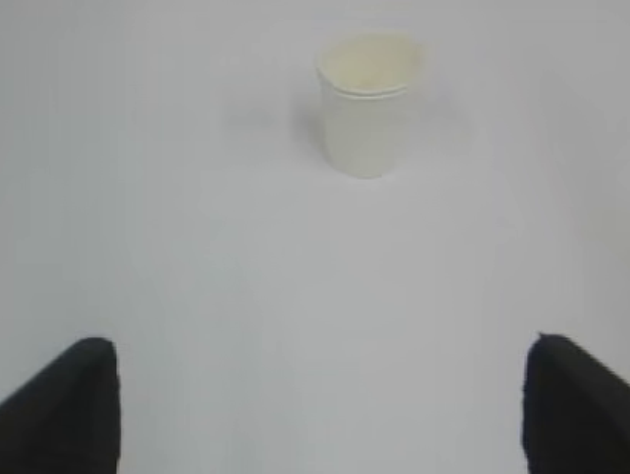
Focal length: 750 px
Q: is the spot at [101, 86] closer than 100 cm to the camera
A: Yes.
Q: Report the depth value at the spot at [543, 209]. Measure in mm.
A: Approximately 528 mm.
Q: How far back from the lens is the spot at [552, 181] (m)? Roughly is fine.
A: Approximately 0.55 m.
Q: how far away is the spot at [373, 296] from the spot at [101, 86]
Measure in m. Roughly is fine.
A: Approximately 0.29 m.
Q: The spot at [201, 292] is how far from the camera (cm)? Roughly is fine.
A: Approximately 47 cm.
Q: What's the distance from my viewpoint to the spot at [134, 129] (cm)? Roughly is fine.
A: Approximately 57 cm.
